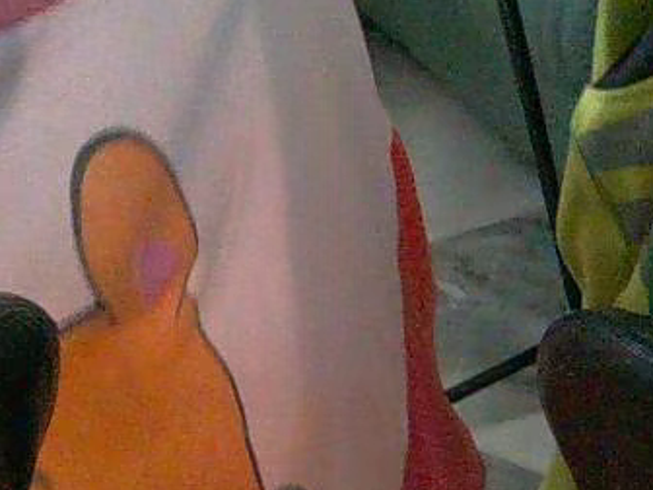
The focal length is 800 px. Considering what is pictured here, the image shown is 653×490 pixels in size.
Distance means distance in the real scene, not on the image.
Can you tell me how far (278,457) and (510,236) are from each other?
792mm

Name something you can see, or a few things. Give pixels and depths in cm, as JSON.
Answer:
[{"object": "soft pink shirt", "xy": [265, 201], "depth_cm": 24.3}]

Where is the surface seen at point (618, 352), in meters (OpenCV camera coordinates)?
(0.031, 0.012, 0.086)

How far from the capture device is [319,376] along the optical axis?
258 millimetres

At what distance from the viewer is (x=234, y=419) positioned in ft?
0.757

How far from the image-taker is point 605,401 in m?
0.089

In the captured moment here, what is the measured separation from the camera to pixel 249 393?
0.236 meters

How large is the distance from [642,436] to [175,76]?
17.1 cm

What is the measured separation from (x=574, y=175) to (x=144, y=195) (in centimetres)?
15.9

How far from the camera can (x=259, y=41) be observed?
0.787 ft

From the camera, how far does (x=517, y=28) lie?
2.562 ft

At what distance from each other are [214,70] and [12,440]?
162 millimetres

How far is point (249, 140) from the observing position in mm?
239

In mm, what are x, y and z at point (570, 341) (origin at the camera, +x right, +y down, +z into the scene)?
(29, 12, 96)

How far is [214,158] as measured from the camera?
230mm
